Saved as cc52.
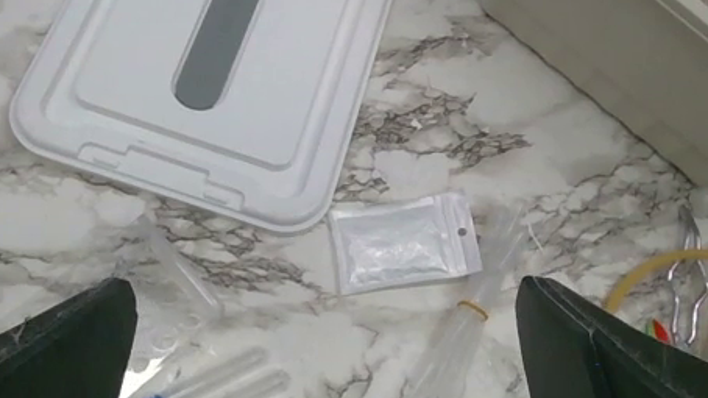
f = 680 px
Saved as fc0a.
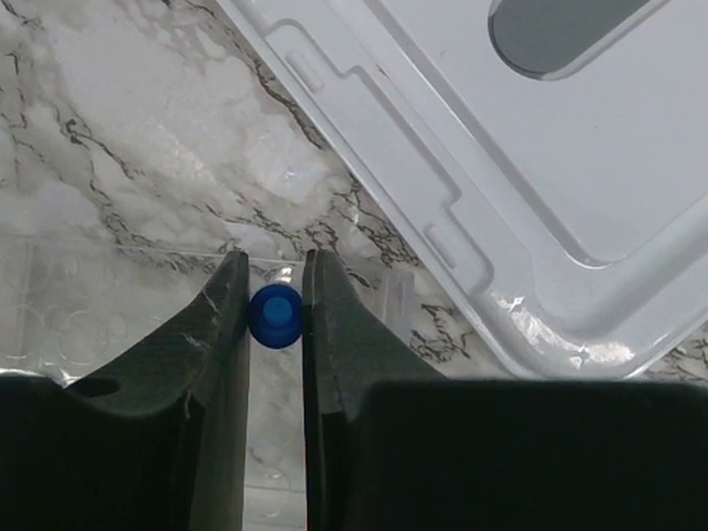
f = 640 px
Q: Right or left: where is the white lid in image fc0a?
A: Right.
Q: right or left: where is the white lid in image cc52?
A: Left.
